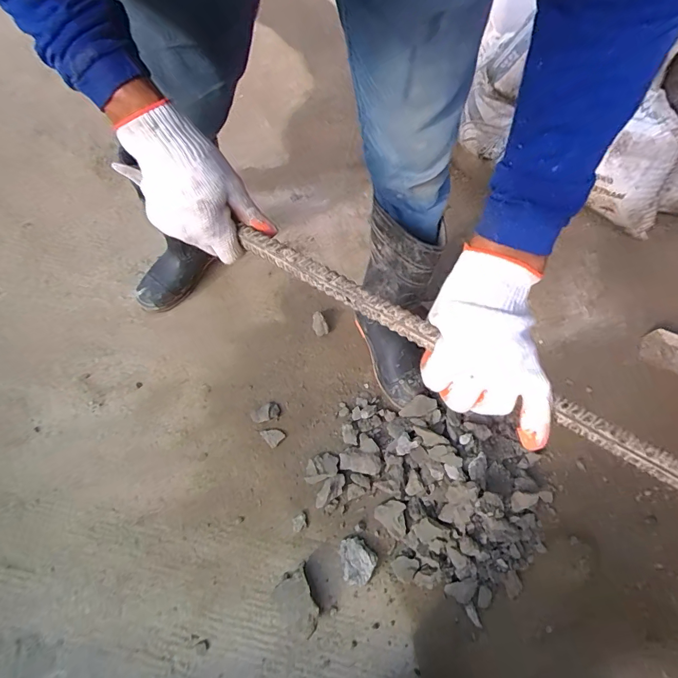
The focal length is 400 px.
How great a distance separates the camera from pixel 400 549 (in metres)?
0.788

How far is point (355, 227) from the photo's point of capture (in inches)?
43.94

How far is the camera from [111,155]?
1153 mm

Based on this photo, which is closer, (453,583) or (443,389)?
(443,389)

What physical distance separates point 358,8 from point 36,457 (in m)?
0.976

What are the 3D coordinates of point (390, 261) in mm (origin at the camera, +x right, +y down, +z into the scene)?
(91, -138, 718)

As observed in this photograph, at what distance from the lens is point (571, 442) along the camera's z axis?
0.892 m

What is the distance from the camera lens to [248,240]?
1.379 ft

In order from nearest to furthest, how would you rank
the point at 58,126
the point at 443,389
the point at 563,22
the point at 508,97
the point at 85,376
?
1. the point at 563,22
2. the point at 443,389
3. the point at 85,376
4. the point at 508,97
5. the point at 58,126

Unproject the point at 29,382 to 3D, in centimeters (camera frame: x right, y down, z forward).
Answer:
(-68.5, 9.7, 89.4)

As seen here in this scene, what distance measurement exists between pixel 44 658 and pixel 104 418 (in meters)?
0.413

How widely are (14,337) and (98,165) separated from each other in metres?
0.523

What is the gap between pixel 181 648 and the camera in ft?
2.292

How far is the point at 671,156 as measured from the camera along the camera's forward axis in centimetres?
98.5

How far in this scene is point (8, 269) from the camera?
0.994m

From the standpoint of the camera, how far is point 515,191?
323 mm

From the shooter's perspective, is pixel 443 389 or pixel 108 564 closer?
pixel 443 389

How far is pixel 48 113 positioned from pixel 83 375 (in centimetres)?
84.2

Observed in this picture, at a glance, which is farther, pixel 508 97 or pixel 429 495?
pixel 508 97

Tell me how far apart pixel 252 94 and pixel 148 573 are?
4.280ft

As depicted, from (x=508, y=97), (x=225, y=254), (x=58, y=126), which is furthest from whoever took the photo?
(x=58, y=126)

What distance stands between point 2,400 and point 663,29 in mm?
1150

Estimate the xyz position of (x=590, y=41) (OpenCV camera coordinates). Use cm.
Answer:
(16.1, -19.0, 25.9)
